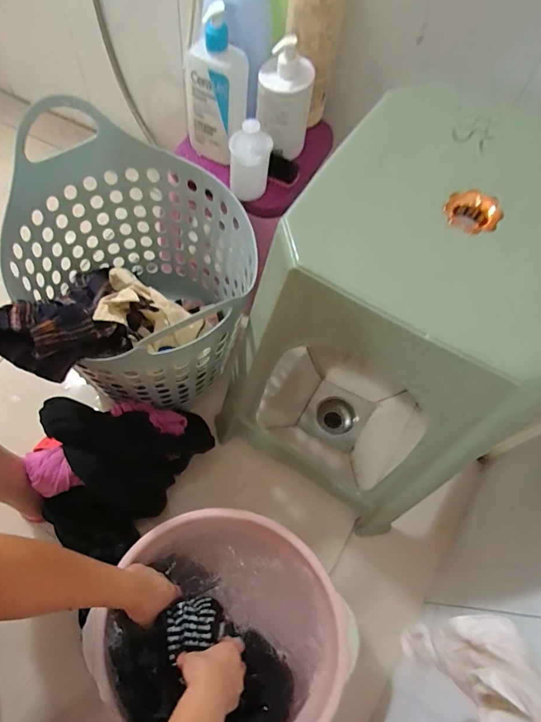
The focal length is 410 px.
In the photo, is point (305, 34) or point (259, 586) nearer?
point (259, 586)

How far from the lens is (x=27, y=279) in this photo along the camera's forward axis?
679 millimetres

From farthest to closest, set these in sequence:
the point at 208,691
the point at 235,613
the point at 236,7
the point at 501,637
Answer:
1. the point at 236,7
2. the point at 235,613
3. the point at 208,691
4. the point at 501,637

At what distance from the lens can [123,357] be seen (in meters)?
0.506

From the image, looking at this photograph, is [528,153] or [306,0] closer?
[528,153]

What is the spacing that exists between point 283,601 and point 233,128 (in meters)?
0.747

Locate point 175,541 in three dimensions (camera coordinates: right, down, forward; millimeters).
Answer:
(-159, 302, 613)

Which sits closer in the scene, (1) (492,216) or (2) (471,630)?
(2) (471,630)

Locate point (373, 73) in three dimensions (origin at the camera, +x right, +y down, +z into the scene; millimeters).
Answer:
(145, -439, 807)

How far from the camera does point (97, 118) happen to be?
69.2cm

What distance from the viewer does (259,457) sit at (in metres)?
0.798

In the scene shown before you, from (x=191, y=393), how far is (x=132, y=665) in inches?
17.73

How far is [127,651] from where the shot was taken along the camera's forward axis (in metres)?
0.493

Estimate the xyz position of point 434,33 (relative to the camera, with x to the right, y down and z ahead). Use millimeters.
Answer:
(220, -455, 761)

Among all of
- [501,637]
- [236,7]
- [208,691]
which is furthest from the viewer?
[236,7]

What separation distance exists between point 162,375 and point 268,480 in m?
0.321

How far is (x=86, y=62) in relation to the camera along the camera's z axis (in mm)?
1315

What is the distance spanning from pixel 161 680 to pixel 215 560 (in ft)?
0.625

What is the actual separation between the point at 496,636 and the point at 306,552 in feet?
1.242

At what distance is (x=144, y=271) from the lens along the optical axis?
0.941 m

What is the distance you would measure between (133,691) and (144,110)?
1381mm

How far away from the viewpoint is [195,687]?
0.393 metres

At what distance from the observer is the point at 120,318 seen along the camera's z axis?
1.823ft
